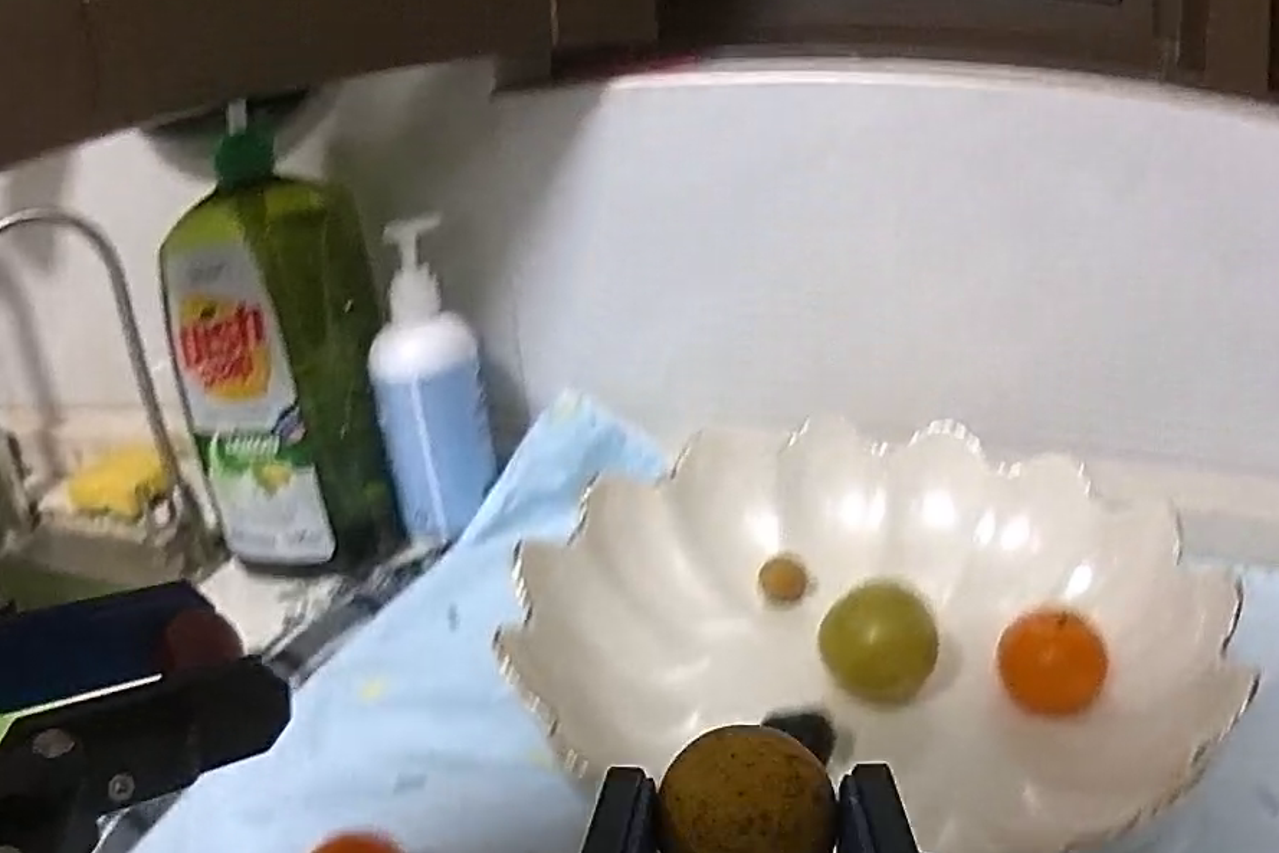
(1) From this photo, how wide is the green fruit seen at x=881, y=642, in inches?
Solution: Just about 1.9 in.
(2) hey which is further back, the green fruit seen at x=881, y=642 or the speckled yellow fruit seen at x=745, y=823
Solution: The green fruit is the more distant one.
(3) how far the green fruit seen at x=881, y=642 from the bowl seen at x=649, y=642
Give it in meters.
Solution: Just about 0.105 m.
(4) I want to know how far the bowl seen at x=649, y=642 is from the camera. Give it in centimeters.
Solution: Roughly 38.6 cm.
